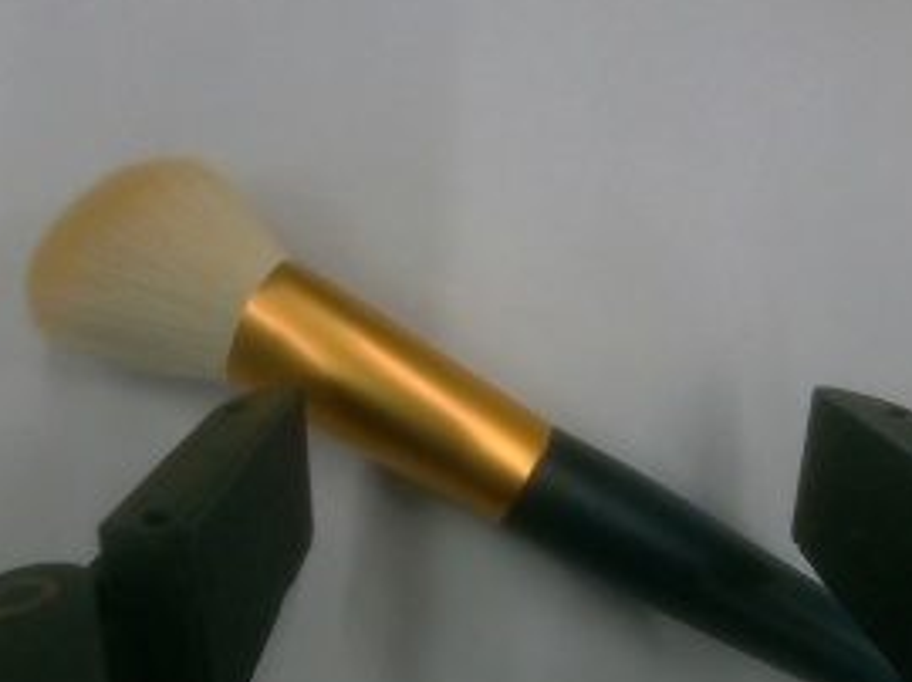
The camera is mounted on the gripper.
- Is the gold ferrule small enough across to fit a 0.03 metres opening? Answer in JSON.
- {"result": true}
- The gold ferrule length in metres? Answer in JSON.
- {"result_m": 0.046}
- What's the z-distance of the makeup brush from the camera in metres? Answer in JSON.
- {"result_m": 0.102}
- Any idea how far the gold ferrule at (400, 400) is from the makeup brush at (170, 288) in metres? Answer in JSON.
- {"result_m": 0.036}
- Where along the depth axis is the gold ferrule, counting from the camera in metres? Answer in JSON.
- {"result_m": 0.106}
